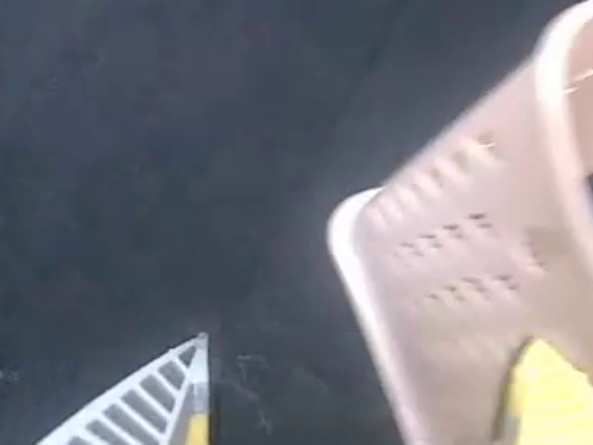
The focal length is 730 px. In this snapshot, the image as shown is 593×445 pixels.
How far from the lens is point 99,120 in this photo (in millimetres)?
276

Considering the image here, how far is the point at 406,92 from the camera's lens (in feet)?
0.98

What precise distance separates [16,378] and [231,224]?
92 millimetres

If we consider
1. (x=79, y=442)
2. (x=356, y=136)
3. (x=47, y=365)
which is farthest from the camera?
(x=356, y=136)

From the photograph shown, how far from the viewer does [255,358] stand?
268 mm

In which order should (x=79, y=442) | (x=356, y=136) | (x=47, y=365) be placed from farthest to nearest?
(x=356, y=136) > (x=47, y=365) > (x=79, y=442)

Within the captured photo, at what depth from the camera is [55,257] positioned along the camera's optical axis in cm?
25.9

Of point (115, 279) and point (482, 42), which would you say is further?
point (482, 42)

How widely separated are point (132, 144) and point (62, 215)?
3.8 centimetres

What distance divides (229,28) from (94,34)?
5.2 cm

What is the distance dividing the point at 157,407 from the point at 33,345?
162 mm

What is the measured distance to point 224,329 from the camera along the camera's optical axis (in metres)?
0.27

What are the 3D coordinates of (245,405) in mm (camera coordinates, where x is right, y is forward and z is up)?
(-19, 266, -67)

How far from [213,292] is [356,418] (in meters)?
0.07

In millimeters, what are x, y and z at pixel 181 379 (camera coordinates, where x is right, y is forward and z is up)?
(-18, 117, -25)

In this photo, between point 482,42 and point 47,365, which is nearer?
point 47,365

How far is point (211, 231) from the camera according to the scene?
0.889ft

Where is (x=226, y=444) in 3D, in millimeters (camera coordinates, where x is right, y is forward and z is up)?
(-25, 263, -80)

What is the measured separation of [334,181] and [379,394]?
0.08 metres

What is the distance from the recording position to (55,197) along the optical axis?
0.26 meters

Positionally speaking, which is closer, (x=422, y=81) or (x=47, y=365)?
(x=47, y=365)

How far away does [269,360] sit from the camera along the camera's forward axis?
0.884ft

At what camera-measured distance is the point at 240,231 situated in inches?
10.76
